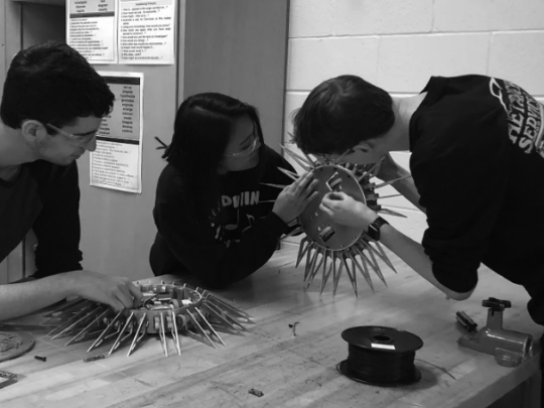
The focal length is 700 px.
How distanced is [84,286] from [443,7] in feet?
5.04

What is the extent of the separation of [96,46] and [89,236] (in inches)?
29.5

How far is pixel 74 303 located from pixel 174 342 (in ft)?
0.93

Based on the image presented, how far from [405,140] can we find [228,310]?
558mm

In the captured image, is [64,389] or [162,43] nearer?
[64,389]

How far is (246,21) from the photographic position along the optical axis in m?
2.53

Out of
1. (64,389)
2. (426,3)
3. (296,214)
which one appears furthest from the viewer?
(426,3)

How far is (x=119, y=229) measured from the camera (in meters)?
2.70

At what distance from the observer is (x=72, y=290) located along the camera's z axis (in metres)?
1.45

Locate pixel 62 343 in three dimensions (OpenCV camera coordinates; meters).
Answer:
(-0.42, 0.28, 1.40)

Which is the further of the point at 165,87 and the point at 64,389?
the point at 165,87

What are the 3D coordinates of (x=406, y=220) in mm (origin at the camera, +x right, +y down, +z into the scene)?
(470, 56, 2472)

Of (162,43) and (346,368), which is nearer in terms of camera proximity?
(346,368)

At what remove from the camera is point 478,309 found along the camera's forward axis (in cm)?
174

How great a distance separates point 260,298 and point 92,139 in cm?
58

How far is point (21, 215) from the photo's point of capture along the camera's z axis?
160cm

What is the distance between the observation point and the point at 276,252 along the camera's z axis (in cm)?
226

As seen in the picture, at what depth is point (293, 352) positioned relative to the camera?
140 centimetres

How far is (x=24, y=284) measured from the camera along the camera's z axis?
145 cm

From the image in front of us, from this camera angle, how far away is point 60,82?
138 cm

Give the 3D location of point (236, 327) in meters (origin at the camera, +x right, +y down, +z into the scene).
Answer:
(-0.08, 0.27, 1.52)

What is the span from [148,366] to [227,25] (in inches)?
59.4

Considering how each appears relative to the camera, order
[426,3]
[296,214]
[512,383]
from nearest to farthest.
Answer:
[512,383] < [296,214] < [426,3]
